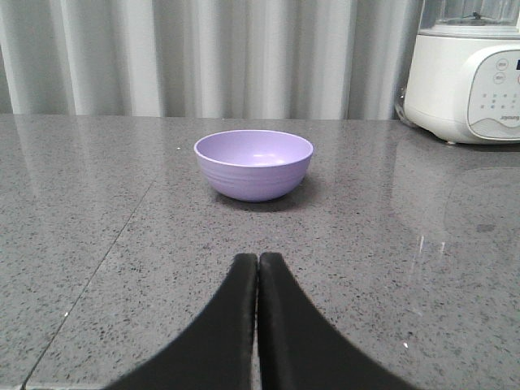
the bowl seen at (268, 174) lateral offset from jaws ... 1.2 centimetres right
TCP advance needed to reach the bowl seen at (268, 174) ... 27.1 centimetres
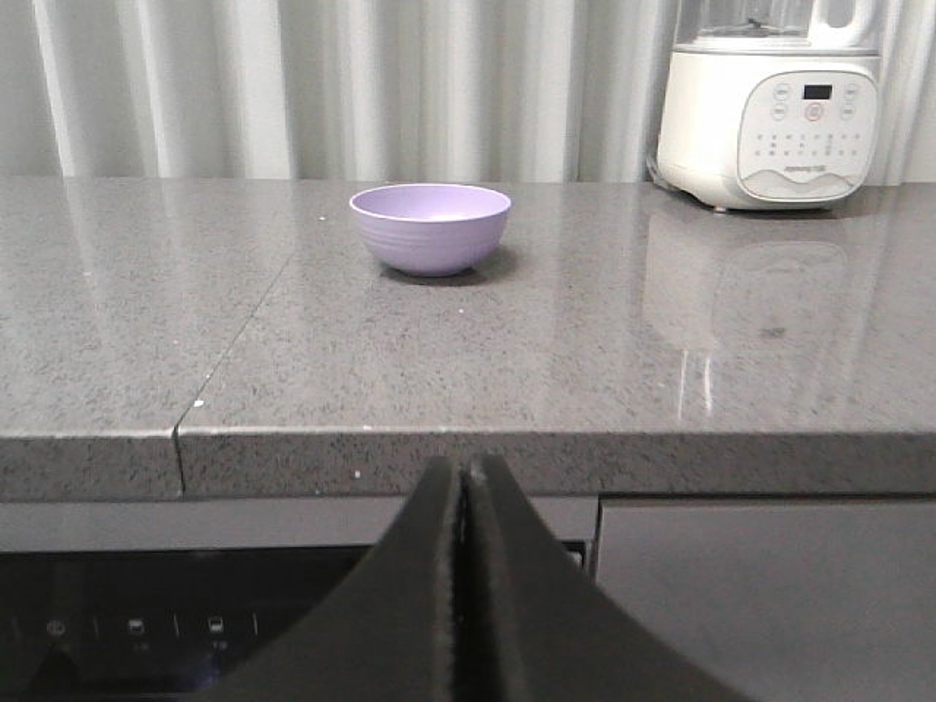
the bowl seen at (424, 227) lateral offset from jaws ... 2.6 centimetres left
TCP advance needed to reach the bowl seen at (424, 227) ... 43.0 centimetres
